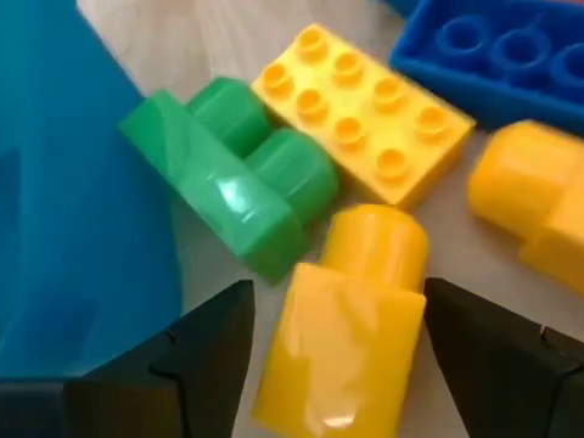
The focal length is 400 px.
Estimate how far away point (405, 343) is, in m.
0.090
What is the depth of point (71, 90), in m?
0.107
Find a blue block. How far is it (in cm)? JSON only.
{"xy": [555, 62], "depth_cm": 10.3}
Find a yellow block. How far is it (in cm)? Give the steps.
Location: (389, 132)
Edges: (332, 155), (389, 70)
Size in the image = √((389 − 332)² + (155 − 70)²) = 102 px
Real size ≈ 3.1 cm
Distance from the camera = focal length × real size / size in the image = 400 × 3.1 / 102 = 12.2 cm
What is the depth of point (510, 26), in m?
0.111
